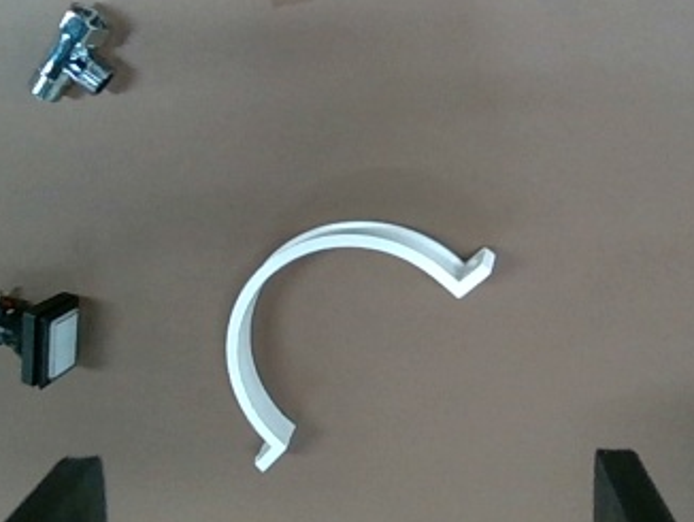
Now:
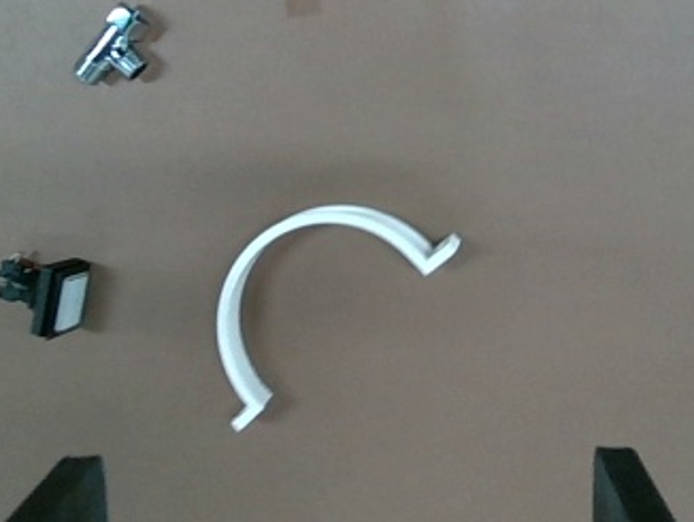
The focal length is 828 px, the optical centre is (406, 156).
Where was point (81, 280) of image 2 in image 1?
[71, 319]
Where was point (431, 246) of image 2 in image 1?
[461, 262]
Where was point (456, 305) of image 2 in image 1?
[494, 324]
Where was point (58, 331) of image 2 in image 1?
[51, 378]
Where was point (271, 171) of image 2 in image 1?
[270, 187]
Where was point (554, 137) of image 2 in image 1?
[600, 131]
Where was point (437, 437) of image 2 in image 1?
[481, 464]
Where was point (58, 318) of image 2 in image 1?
[49, 365]
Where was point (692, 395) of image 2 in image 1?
out of view
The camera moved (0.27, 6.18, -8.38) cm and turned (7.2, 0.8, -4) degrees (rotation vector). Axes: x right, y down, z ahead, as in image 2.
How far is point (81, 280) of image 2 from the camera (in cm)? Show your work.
In image 1: (71, 319)
Lens distortion: small
Without the rotation = (71, 319) rotated by (-7.2, -0.8, 4) degrees = (32, 406)
Parallax in y = 406 - 280 = 126 px
Pixels from centre = 406 - 156 = 250 px
Depth = (focal length · move down - pixels from centre · move ahead) / parallax = (828 · 6.18 - 250 · (-8.38)) / 126 = (5117.04 - (-2095)) / 126 = 7212.04 / 126 = 57.2 cm
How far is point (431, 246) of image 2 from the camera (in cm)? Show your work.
In image 1: (461, 262)
Lens distortion: small
Without the rotation = (461, 262) rotated by (-7.2, -0.8, 4) degrees = (439, 373)
Parallax in y = 373 - 246 = 127 px
Pixels from centre = 373 - 156 = 217 px
Depth = (focal length · move down - pixels from centre · move ahead) / parallax = (828 · 6.18 - 217 · (-8.38)) / 127 = (5117.04 - (-1818.46)) / 127 = 6935.5 / 127 = 54.6 cm
